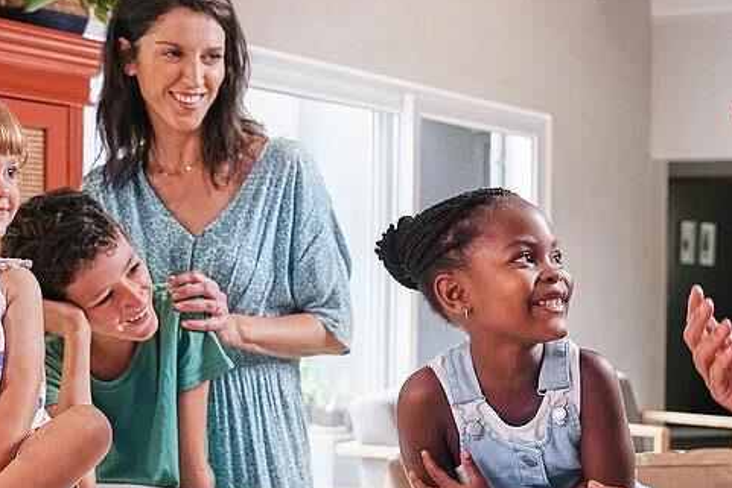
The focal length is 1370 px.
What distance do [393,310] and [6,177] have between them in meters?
3.96

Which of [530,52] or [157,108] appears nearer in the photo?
[157,108]

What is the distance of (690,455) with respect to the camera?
2.60m

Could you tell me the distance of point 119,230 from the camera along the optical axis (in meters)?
1.93

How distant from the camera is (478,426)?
68.9 inches

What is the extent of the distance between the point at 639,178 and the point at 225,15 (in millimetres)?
5278

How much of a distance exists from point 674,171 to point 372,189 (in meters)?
2.58

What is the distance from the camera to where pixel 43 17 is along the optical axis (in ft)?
9.37

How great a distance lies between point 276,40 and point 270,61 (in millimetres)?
108

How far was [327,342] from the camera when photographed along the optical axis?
2.24 metres

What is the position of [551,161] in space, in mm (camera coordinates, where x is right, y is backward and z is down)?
(874, -6432, -385)

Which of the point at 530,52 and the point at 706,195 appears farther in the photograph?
the point at 706,195

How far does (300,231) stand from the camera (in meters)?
2.29

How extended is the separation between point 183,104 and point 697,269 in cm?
595

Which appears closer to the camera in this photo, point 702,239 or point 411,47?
point 411,47

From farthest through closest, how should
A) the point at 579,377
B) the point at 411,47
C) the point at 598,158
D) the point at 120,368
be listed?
the point at 598,158 → the point at 411,47 → the point at 120,368 → the point at 579,377

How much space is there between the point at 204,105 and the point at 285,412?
1.74 feet

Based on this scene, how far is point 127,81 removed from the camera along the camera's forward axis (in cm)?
227

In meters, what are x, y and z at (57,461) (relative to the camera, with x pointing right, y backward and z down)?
(-0.35, -1.54, 0.24)

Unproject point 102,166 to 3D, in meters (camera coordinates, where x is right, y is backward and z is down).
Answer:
(-0.44, -2.33, -0.13)

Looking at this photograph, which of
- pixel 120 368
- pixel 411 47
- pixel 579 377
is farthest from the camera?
pixel 411 47

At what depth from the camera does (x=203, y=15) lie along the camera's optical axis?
87.2 inches

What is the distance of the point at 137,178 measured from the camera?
2.27m
